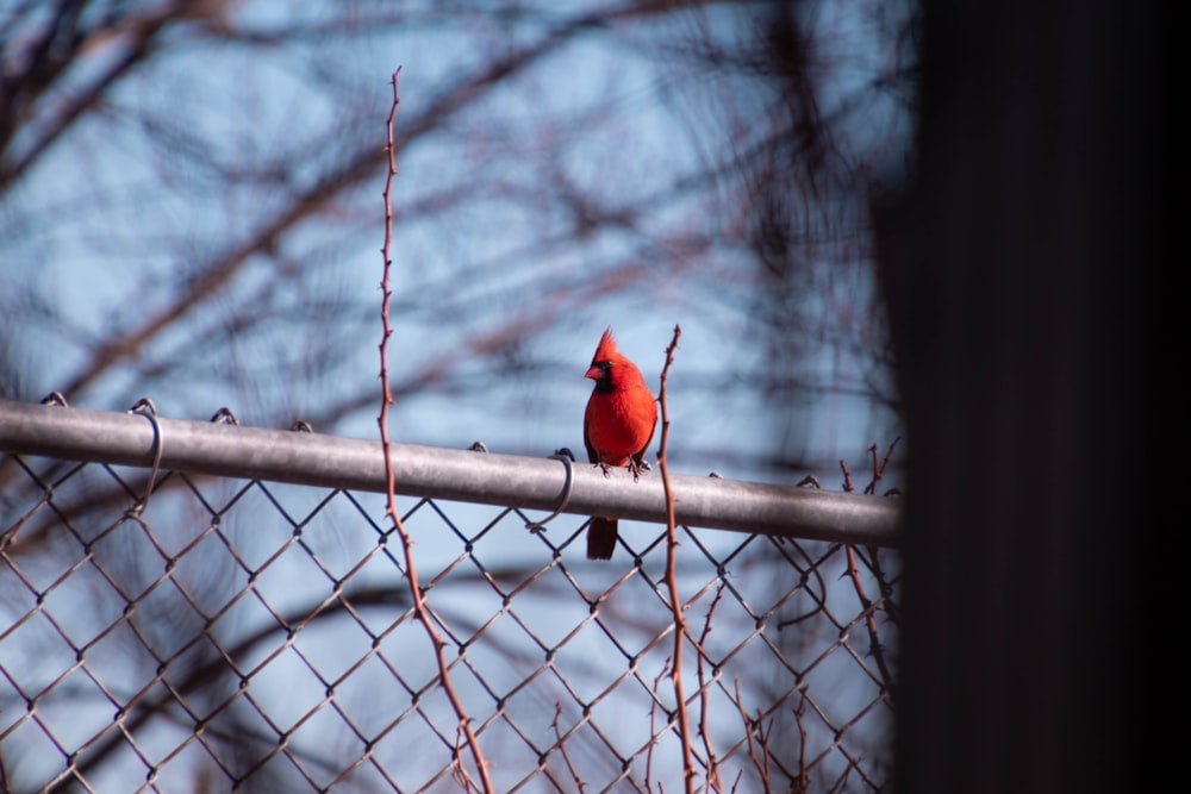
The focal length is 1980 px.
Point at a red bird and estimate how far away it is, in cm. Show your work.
Location: (615, 427)
Edge pixels: (605, 558), (610, 327)
Size in the image = sqrt((610 - 605)^2 + (558 - 327)^2) = 231 px
Physical size: about 18.5 cm
Distance = focal length * physical size / size in the image = 1980 * 18.5 / 231 = 158.6 cm
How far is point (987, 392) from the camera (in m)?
0.63
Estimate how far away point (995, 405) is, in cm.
63.1
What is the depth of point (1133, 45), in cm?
62.5
